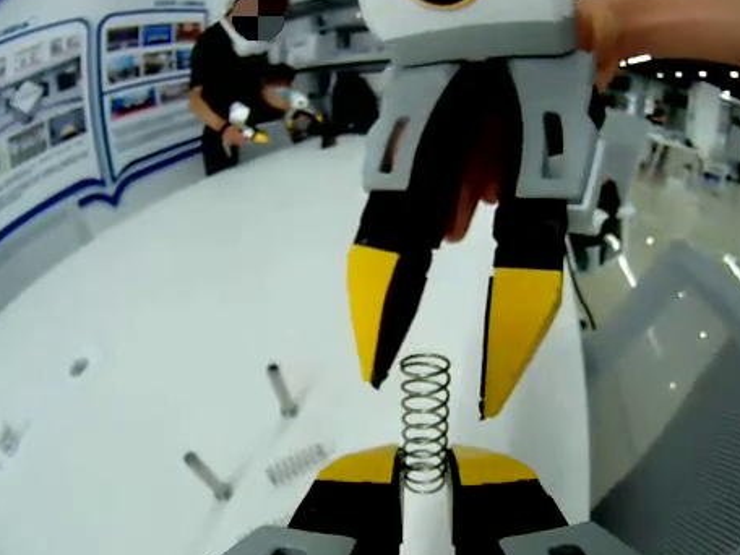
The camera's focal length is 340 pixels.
### So how far away from us is pixel (x=585, y=453) in this picture? Report lengths in mm.
About 217 mm.

### Roughly how far is pixel (x=585, y=453) from pixel (x=336, y=141) in the actual scene? Report lengths in mm.
About 1583 mm.

### Which one is more in the foreground, pixel (x=284, y=299) or pixel (x=544, y=148)?
Pixel (x=544, y=148).

